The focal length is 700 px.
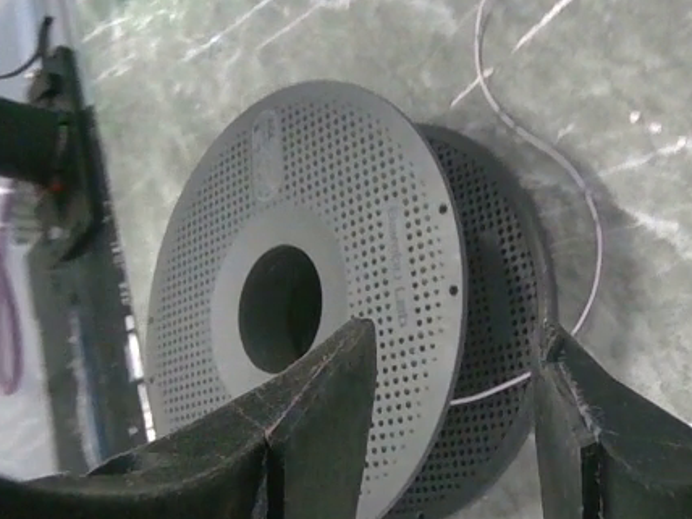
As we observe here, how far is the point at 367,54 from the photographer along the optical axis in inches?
15.51

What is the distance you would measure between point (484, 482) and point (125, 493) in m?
0.27

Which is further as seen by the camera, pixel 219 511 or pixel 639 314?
pixel 639 314

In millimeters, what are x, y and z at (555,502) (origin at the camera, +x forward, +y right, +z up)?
(100, 31, -36)

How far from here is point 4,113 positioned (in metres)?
0.59

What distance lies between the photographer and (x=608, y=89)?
11.10 inches

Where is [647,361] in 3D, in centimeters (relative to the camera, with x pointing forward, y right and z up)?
(25.4, 11.5, -3.9)

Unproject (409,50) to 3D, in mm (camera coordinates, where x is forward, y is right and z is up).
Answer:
(370, 34, 110)

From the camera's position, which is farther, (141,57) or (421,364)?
(141,57)

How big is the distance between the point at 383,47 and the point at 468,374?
18.7cm

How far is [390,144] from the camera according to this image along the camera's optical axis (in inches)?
10.80

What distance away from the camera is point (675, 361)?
0.808 ft

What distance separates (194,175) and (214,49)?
17.5 centimetres

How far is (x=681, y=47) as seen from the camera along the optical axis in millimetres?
261

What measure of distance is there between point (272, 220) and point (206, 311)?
2.30 inches

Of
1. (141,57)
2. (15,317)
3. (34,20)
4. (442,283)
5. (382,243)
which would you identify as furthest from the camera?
(34,20)

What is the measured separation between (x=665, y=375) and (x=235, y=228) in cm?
20.0

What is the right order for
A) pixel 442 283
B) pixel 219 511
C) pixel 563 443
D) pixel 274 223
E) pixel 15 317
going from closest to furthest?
pixel 219 511 → pixel 563 443 → pixel 442 283 → pixel 274 223 → pixel 15 317

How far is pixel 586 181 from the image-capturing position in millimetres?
284

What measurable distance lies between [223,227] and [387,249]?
106 mm

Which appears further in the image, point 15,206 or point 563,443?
point 15,206

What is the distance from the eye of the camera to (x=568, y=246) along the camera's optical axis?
0.29 metres

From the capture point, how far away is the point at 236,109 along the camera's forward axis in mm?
476
